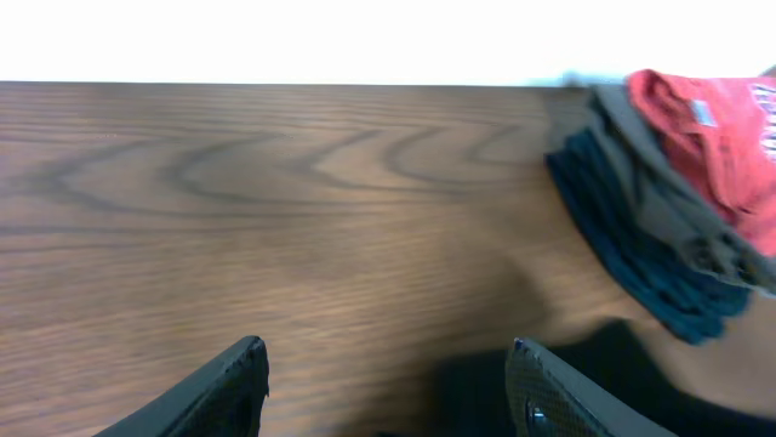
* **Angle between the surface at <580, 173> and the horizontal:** 68 deg
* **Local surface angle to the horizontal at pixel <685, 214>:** 34 deg
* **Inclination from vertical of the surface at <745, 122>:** 78 deg
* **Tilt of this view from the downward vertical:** 32 deg
